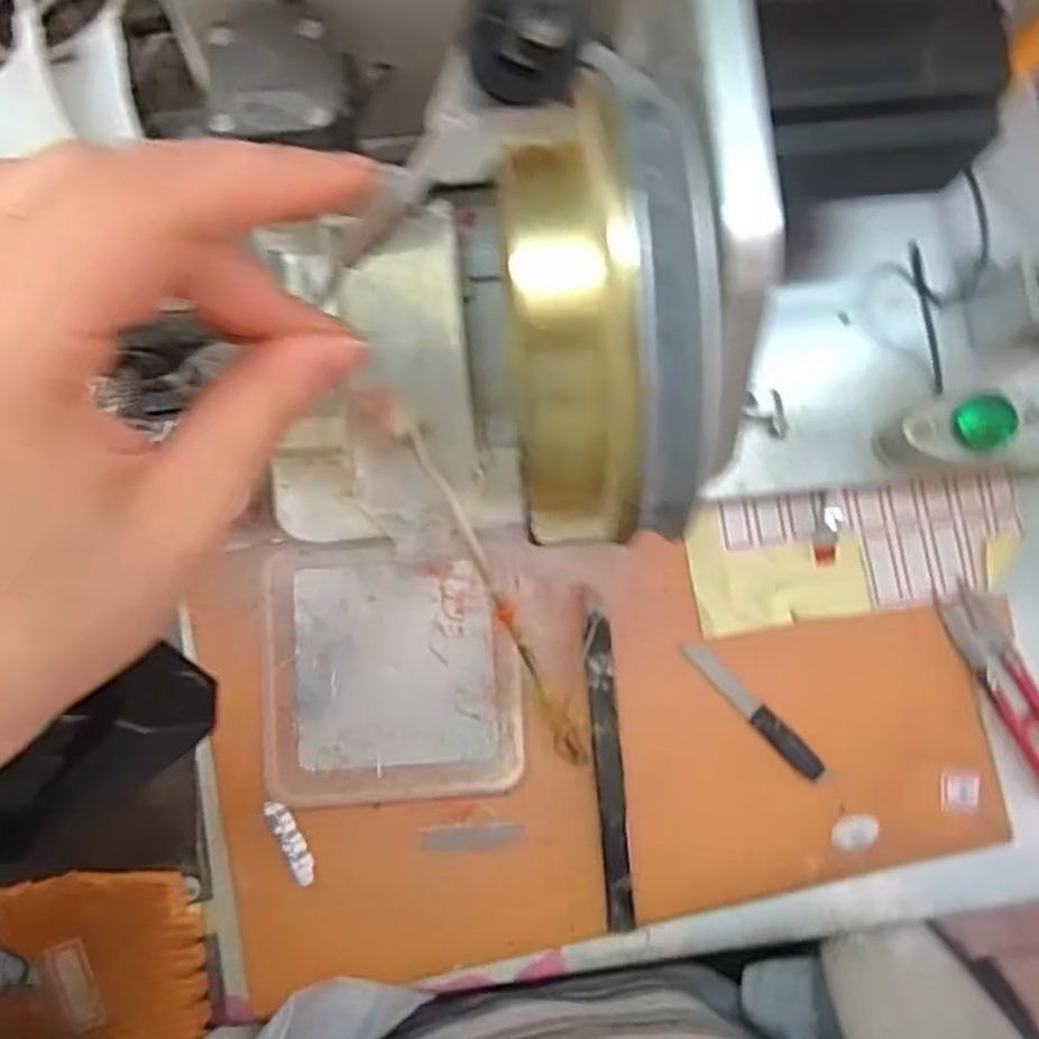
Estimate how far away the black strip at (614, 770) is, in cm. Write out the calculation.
Opposite edges: (595, 604), (623, 933)
Physical size parallel to the image plane ≈ 13.7 cm
Size in the image = √((623 - 595)² + (933 - 604)²) = 330 px
Focal length ≈ 850 px
Depth = focal length × physical size / size in the image = 850 × 13.7 / 330 = 35.3 cm
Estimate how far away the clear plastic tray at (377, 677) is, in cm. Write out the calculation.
Opposite edges: (261, 677), (522, 679)
Physical size parallel to the image plane ≈ 10.9 cm
Size in the image = √((522 - 261)² + (679 - 677)²) = 261 px
Depth = focal length × physical size / size in the image = 850 × 10.9 / 261 = 35.5 cm
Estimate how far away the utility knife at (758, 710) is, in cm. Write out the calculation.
Opposite edges: (688, 645), (822, 779)
Physical size parallel to the image plane ≈ 8.0 cm
Size in the image = √((822 - 688)² + (779 - 645)²) = 190 px
Depth = focal length × physical size / size in the image = 850 × 8.0 / 190 = 35.8 cm
